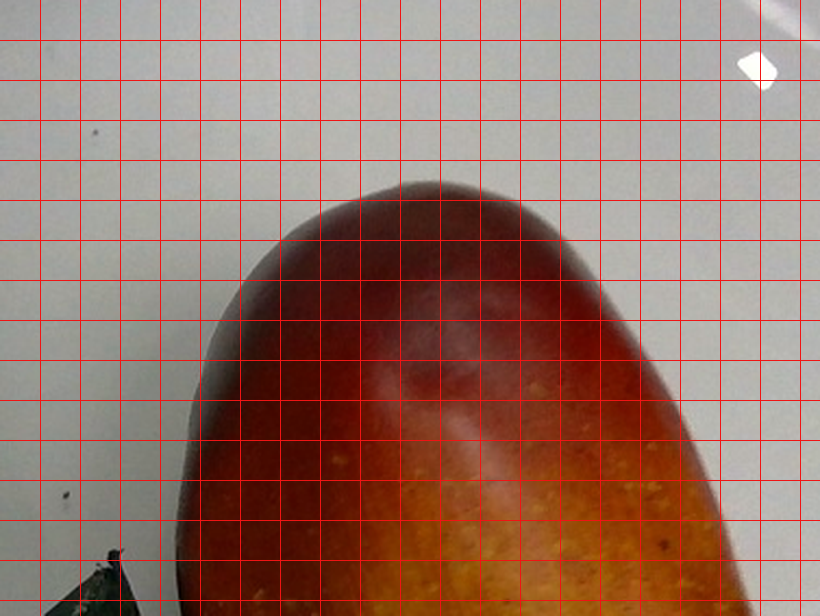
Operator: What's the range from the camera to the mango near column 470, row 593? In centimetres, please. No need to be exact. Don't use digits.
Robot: Eight centimetres
